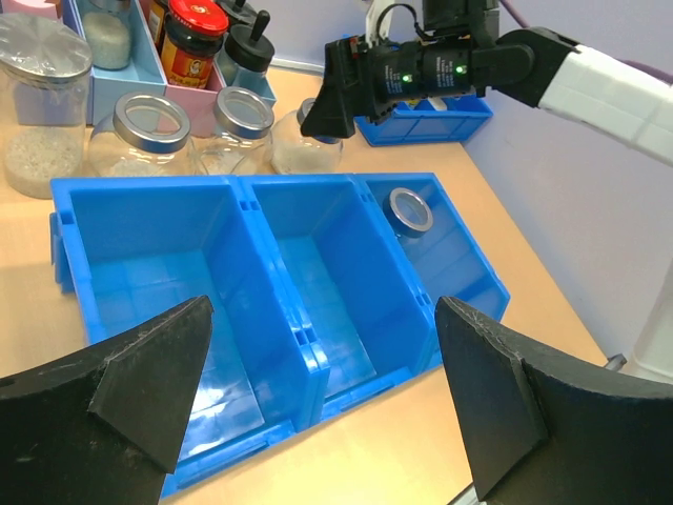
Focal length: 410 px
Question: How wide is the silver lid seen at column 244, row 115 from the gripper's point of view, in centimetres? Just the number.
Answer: 6.5

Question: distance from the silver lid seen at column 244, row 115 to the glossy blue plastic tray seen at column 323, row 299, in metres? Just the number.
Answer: 0.233

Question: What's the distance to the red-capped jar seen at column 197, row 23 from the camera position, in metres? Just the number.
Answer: 0.444

